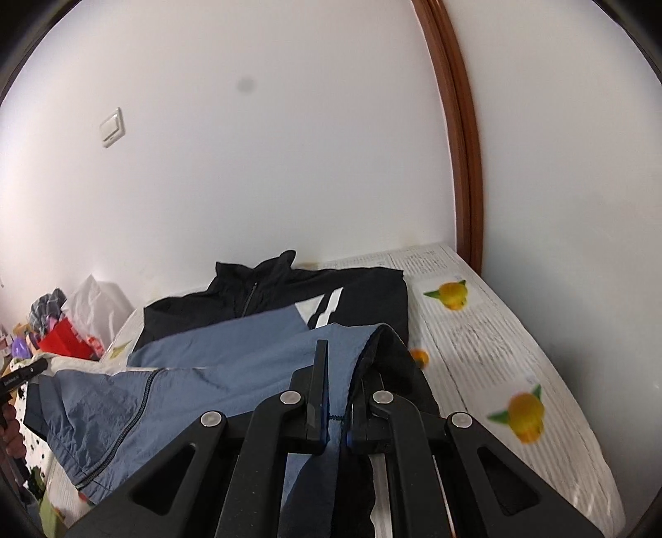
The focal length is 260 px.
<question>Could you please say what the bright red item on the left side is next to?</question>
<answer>The bright red item is next to a white plastic bag.</answer>
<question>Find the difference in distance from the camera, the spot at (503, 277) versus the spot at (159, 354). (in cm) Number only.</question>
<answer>8.4</answer>
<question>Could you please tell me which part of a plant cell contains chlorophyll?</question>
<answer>The chloroplast</answer>
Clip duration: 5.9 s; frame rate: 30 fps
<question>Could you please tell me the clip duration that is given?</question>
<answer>The clip duration is 5.9 s.</answer>
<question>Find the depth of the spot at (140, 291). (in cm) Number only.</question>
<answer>61.0</answer>
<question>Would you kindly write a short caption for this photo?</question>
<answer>A black gripper holds part of a blue and black jacket spread over a lemon-patterned cloth.</answer>
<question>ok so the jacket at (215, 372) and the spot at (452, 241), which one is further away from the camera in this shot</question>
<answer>spot at (452, 241)</answer>
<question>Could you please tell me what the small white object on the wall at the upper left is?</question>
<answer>It is a light switch.</answer>
